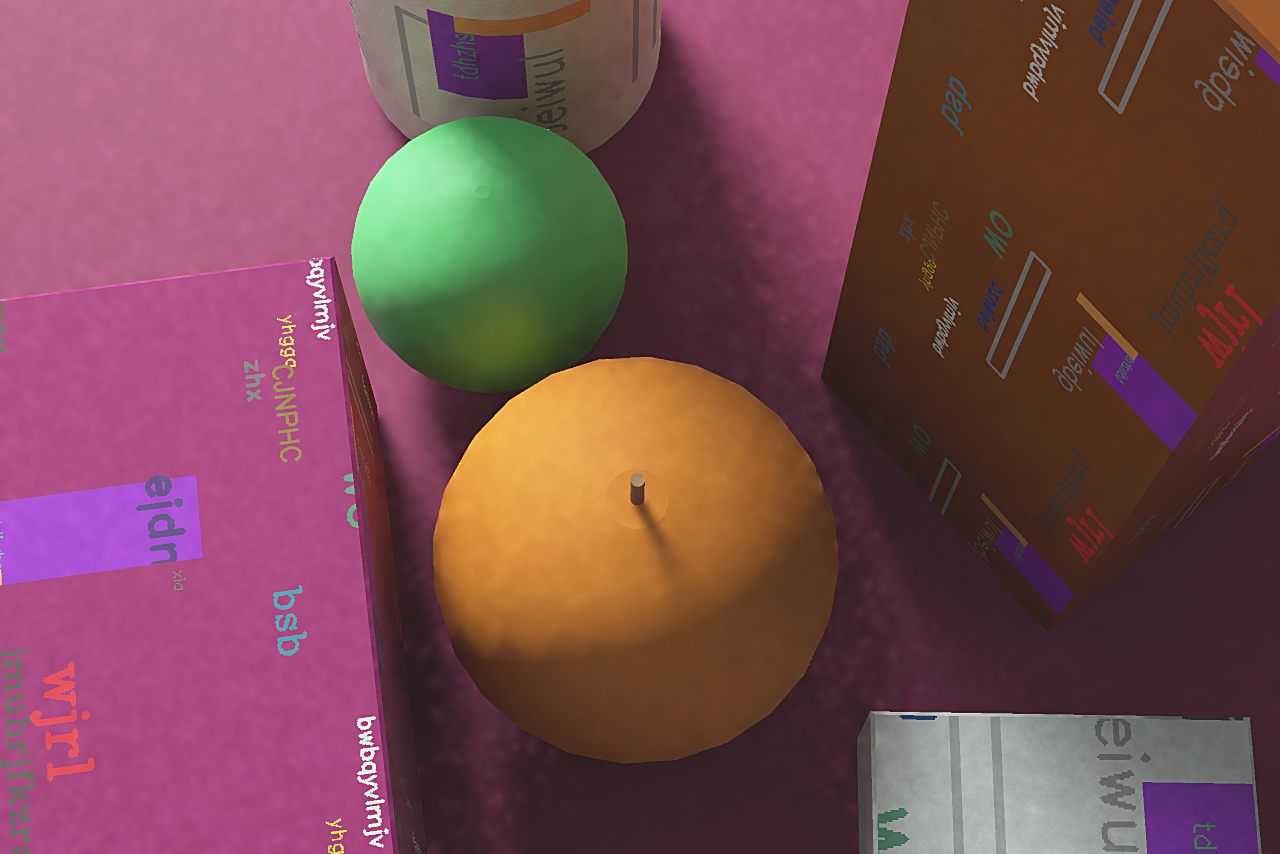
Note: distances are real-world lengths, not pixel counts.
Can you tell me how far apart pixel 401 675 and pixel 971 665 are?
0.12 m

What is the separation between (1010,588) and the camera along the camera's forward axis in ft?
1.47

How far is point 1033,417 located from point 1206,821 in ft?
0.29

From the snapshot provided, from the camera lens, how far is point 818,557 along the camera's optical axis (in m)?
0.40

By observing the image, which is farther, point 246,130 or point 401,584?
point 246,130

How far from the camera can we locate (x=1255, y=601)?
45.0cm

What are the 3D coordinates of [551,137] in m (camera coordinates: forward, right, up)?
(0.435, -0.018, 0.058)

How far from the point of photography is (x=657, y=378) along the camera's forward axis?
39.9 centimetres

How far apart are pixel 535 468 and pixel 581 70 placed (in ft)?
0.34

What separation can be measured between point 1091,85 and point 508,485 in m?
0.14

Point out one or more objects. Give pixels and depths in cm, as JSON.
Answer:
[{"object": "ball", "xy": [489, 254], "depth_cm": 41.7}]

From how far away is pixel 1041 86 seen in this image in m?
0.31

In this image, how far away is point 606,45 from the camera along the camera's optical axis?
1.471 feet

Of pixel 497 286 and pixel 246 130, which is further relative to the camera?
pixel 246 130

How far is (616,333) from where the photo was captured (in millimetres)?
470

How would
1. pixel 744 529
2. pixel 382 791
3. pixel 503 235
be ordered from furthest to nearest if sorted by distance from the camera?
pixel 503 235 → pixel 744 529 → pixel 382 791

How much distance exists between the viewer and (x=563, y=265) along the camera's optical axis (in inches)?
16.61

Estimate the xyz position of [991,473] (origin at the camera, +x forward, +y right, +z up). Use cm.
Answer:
(41.7, 6.8, -0.9)
